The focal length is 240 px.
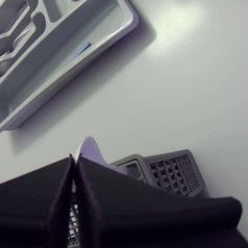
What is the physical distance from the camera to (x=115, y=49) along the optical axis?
0.324 meters

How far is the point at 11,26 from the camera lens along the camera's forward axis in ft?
1.601

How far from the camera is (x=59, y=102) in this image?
385mm

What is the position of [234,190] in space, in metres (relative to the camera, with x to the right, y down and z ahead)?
(0.124, 0.073, 0.233)

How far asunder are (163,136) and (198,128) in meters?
0.045

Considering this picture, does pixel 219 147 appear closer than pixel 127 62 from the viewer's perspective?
Yes

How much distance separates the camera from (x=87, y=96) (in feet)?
1.154

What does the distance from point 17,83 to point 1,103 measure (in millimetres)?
71

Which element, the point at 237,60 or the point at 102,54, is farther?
the point at 102,54

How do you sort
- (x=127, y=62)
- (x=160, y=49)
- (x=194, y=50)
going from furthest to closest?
(x=127, y=62) → (x=160, y=49) → (x=194, y=50)

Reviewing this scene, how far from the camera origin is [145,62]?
0.298 meters

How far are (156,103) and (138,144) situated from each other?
5.7 centimetres

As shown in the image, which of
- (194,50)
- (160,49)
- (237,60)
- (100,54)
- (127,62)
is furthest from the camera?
(100,54)

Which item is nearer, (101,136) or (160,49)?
(160,49)

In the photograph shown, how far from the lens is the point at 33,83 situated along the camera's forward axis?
0.427 metres

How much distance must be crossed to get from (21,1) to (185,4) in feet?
1.248

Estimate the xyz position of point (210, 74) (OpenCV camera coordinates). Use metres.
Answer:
(0.101, -0.053, 0.252)

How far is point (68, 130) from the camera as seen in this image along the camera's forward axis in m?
0.373

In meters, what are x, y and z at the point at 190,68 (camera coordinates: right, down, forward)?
(0.080, -0.063, 0.265)

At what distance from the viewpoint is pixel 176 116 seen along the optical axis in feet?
0.903

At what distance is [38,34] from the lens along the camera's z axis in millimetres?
405

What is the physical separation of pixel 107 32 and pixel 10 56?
0.236 meters

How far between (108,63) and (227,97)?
0.567 ft
